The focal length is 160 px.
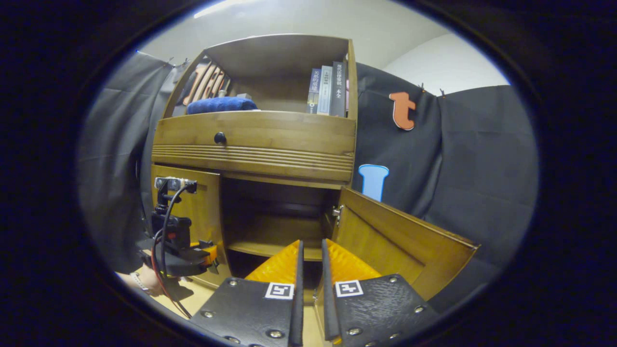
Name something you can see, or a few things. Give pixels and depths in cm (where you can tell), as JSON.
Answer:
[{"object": "blue folded cloth", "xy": [221, 104], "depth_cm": 29.7}, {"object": "dark round knob", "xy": [220, 138], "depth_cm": 26.5}, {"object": "light wooden floor", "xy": [200, 300]}]

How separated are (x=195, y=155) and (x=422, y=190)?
0.964 meters

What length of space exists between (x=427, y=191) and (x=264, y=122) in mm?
860

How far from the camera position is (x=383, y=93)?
2.151 feet

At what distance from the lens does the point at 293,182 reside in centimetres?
29.0

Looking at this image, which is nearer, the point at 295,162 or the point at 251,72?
the point at 295,162

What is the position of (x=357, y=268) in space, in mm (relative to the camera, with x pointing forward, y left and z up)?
(86, -33, -72)

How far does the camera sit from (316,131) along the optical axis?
0.925 feet

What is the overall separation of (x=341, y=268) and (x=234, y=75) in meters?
0.962

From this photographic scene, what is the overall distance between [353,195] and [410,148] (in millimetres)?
656

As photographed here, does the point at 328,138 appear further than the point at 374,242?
Yes

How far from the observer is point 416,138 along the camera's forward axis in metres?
0.652

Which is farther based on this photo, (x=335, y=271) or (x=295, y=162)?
(x=295, y=162)

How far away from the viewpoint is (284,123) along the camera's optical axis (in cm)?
28.0

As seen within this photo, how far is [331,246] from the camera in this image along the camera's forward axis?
123 mm

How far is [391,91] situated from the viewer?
0.654 metres

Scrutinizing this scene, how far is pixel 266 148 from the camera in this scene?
0.281 meters

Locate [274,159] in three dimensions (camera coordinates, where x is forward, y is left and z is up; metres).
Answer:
(0.282, 0.065, 0.037)
